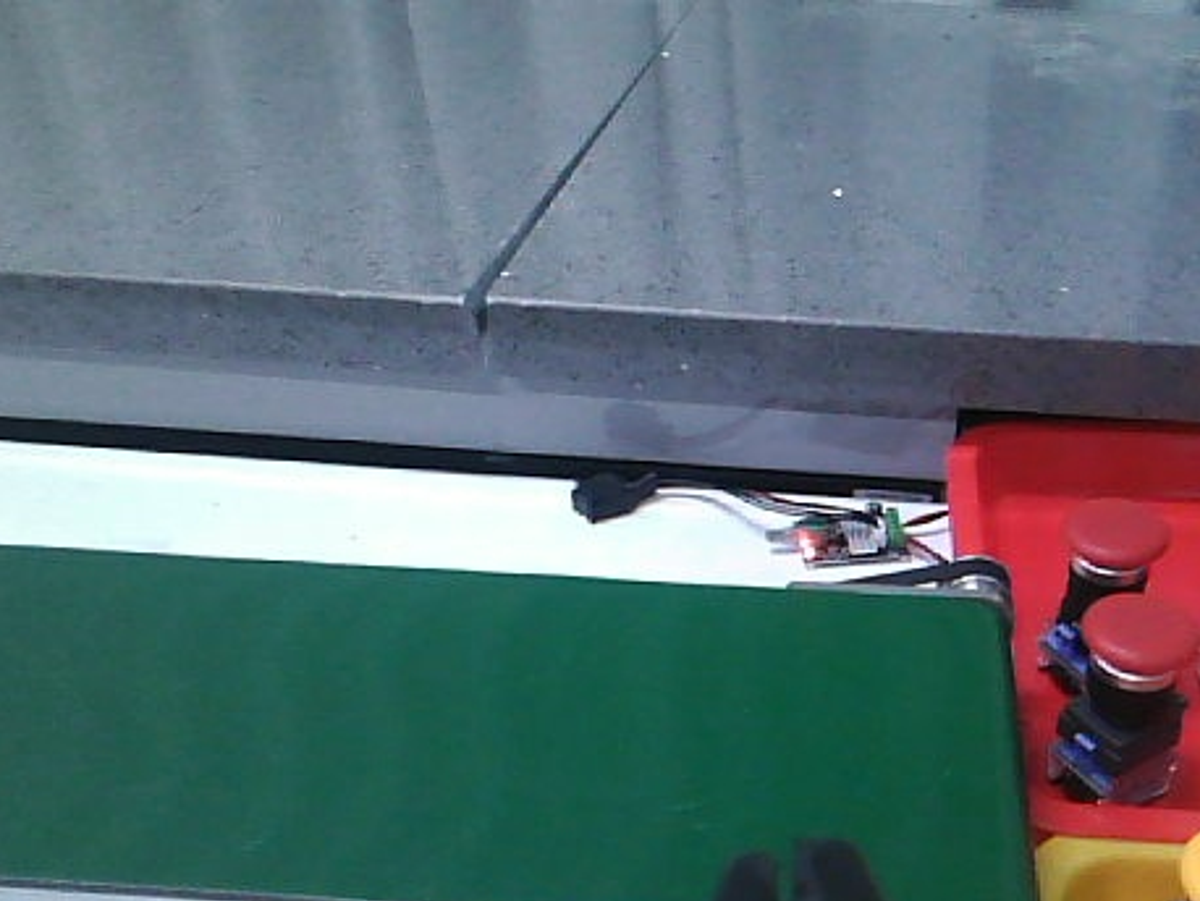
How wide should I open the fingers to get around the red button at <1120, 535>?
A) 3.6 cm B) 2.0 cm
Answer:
A
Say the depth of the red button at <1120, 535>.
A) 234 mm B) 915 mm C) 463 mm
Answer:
C
